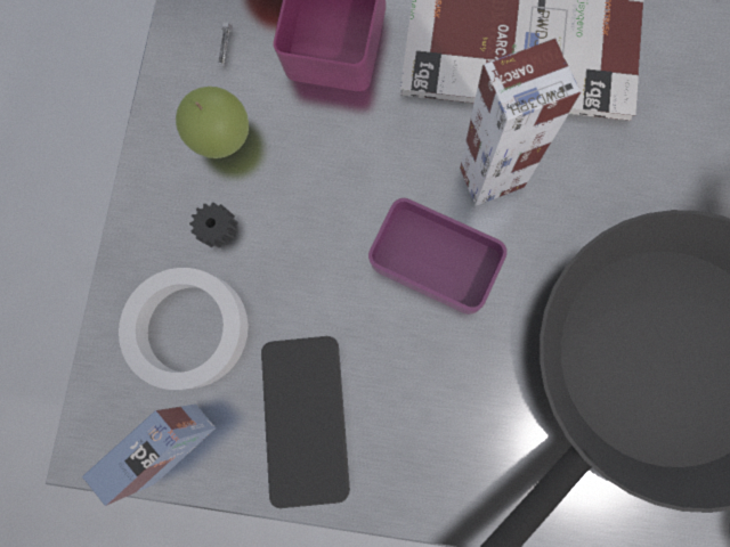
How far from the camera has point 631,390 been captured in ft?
1.603

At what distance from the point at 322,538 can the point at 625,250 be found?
3.183ft

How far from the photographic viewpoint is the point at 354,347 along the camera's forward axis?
1.704ft

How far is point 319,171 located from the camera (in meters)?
0.549

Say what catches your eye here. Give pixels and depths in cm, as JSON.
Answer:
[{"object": "phone", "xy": [305, 422], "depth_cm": 50.4}, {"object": "tray", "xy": [437, 255], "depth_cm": 52.3}, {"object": "box", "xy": [516, 119], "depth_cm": 34.9}]

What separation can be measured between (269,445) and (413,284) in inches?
7.24

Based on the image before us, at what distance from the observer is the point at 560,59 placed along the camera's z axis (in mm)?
349

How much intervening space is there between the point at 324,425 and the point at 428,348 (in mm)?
112

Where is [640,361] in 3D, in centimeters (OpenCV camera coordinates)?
(23.9, 7.7, 49.2)

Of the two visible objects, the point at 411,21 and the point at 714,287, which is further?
the point at 411,21

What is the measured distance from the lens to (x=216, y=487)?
51.0 centimetres

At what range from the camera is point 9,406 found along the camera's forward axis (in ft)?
4.329

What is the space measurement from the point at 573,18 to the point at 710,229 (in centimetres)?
23.4

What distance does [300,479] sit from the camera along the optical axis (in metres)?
0.497

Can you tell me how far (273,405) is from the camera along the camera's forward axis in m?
0.509

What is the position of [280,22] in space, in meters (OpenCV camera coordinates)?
(-0.075, -0.223, 0.525)

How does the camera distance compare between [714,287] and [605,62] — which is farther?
[605,62]
